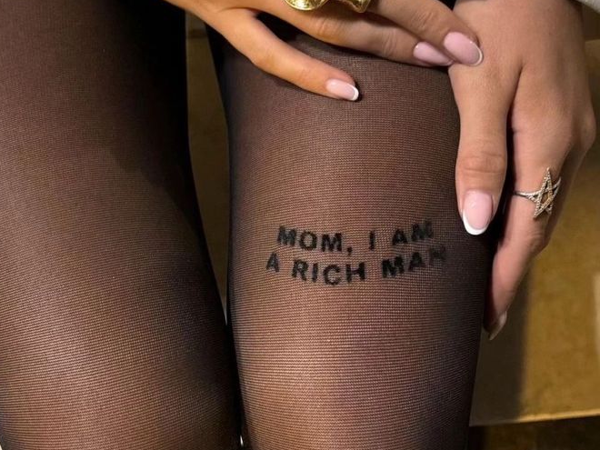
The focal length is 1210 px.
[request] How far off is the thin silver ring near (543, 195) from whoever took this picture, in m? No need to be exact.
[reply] 0.49 m
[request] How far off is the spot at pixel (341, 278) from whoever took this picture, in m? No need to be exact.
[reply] 0.48 m
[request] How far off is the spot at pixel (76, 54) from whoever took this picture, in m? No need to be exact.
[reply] 0.51 m
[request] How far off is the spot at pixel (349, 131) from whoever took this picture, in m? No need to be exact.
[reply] 0.48 m
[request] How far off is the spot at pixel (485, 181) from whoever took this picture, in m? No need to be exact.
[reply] 0.48 m
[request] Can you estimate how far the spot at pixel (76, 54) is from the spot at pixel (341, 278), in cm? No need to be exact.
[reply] 15 cm
